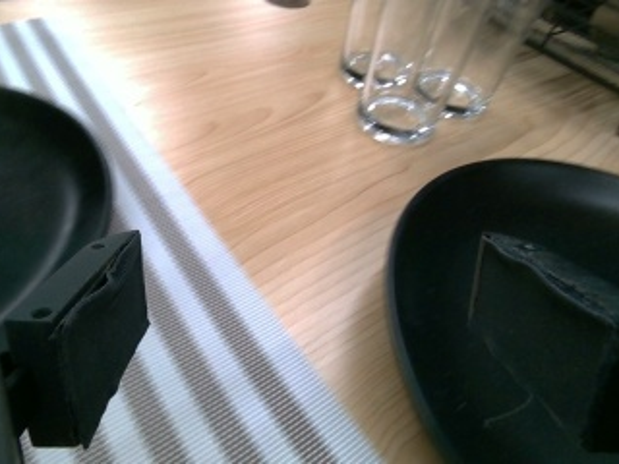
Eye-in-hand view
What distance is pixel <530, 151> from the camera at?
Approximately 12.3 in
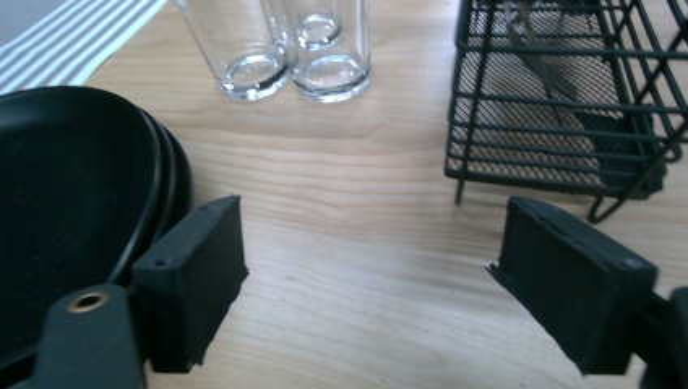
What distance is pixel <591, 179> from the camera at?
Approximately 5.9 in
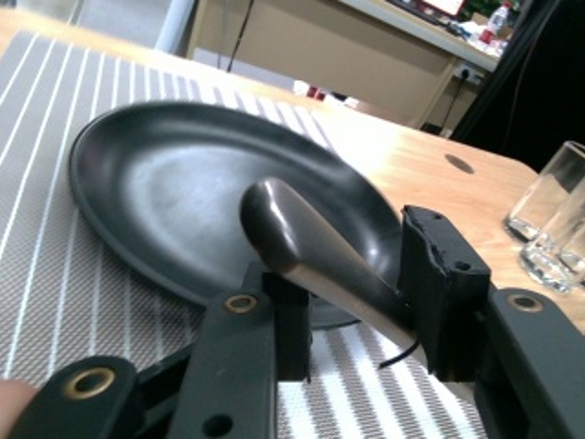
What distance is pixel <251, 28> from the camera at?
Approximately 59.2 in
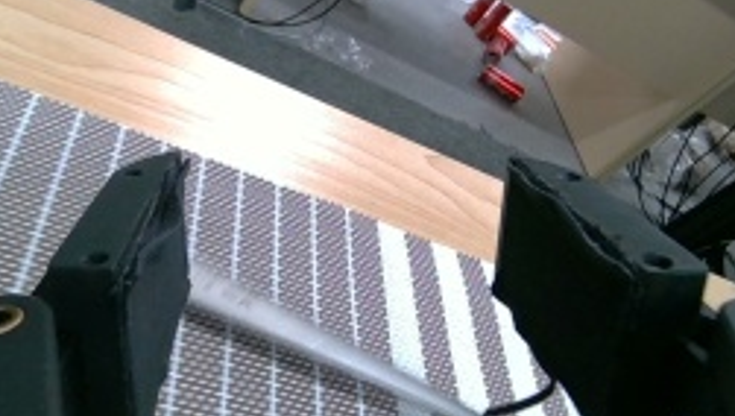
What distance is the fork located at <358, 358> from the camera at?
Approximately 7.0 in
